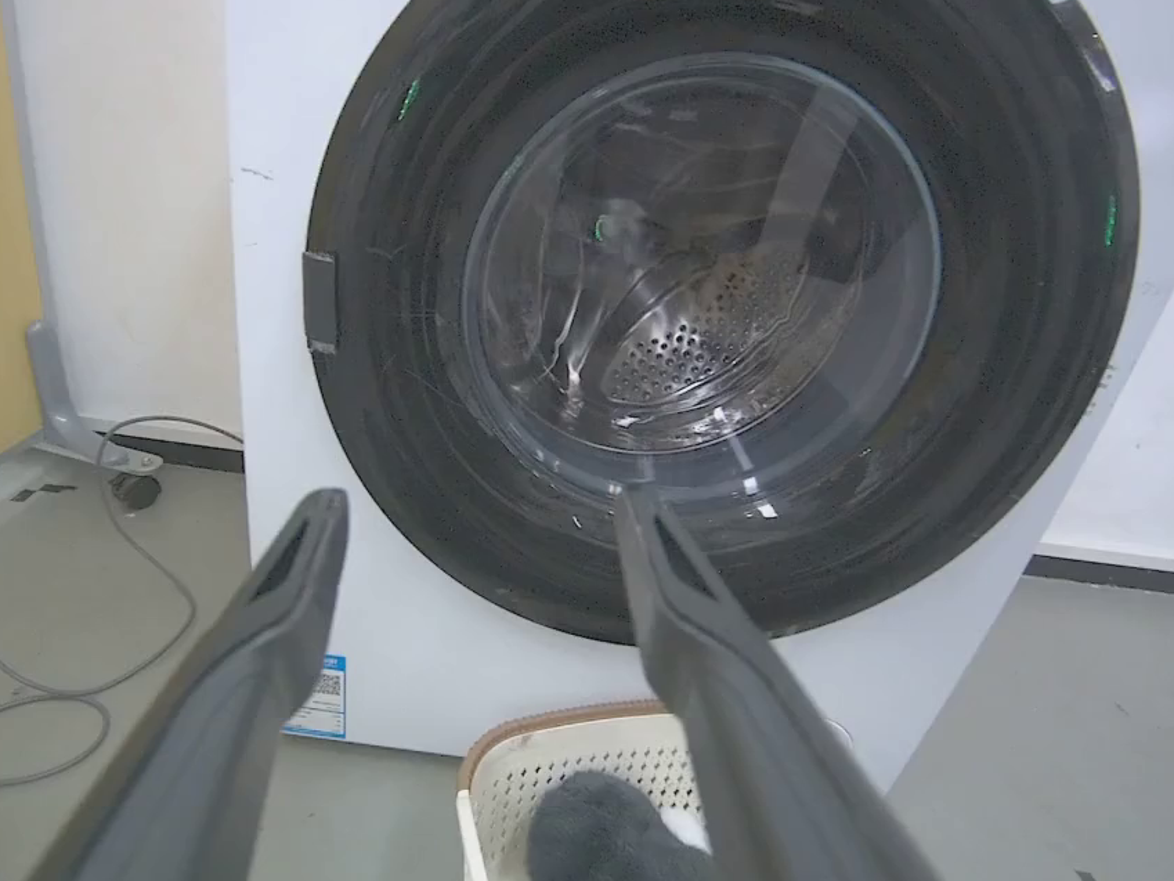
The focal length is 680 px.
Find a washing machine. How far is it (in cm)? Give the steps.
Position in the image: (737, 245)
Endpoints: (242, 387), (1120, 387)
Apparent size = 1120 - 242 = 878 px
Actual size ≈ 60.5 cm
Distance = focal length * actual size / apparent size = 680 * 60.5 / 878 = 46.9 cm
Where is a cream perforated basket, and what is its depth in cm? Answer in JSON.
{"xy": [620, 739], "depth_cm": 58.3}
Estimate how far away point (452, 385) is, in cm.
47.8
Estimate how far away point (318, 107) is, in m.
0.401
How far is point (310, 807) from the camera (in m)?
0.630
